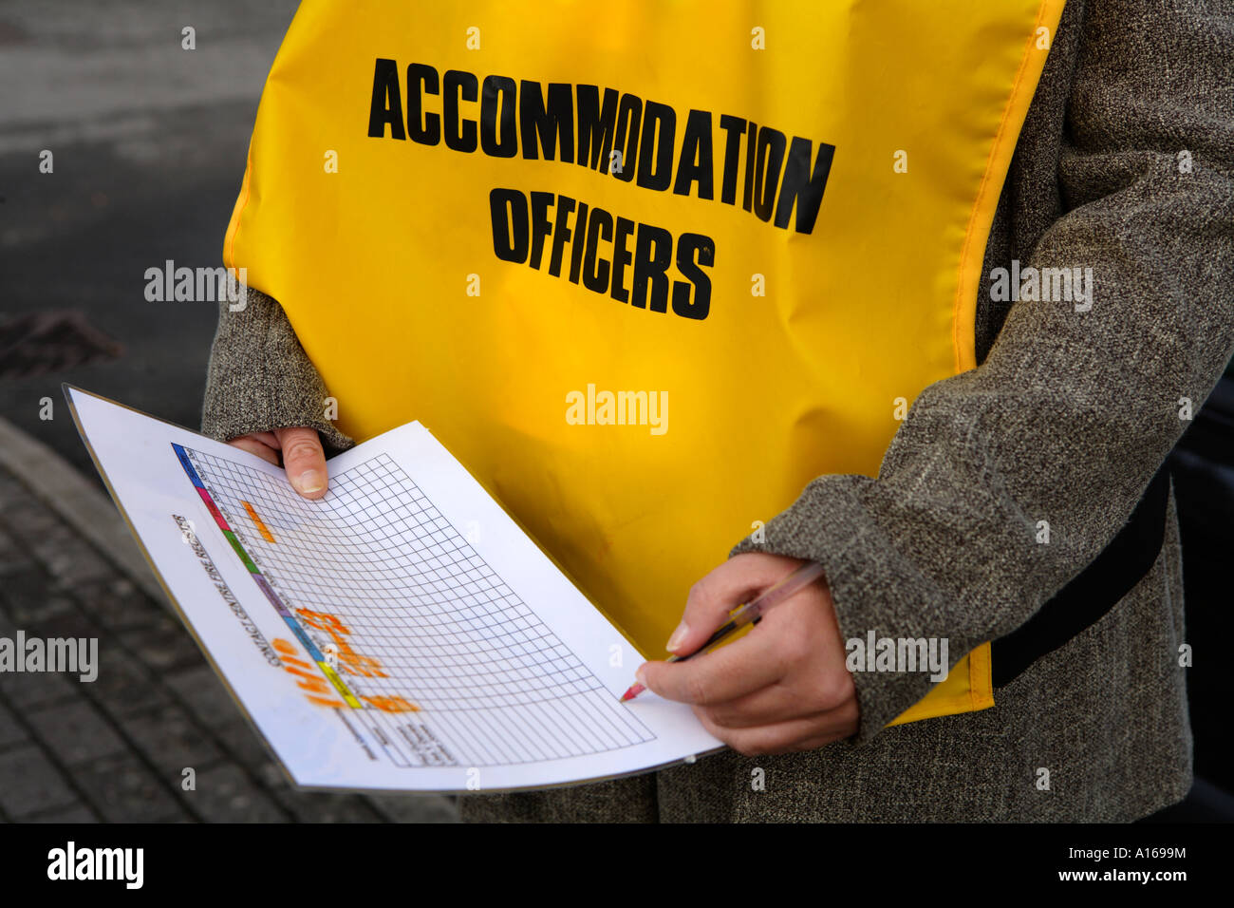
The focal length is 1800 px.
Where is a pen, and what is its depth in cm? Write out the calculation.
Location: (747, 613)
Opposite edges: (621, 699), (821, 566)
Size in pixels = sqrt((821 - 621)^2 + (699 - 566)^2) = 240 px
Real size ≈ 10.2 cm
Depth = focal length * real size / size in pixels = 1800 * 10.2 / 240 = 76.5 cm
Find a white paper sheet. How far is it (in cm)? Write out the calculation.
Location: (382, 613)
Opposite edges: (65, 390), (673, 761)
Size in pixels = sqrt((673 - 65)^2 + (761 - 390)^2) = 712 px
Real size ≈ 32.3 cm
Depth = focal length * real size / size in pixels = 1800 * 32.3 / 712 = 81.7 cm
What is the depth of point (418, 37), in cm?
88.8
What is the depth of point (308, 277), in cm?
95.3
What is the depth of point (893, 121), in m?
0.797
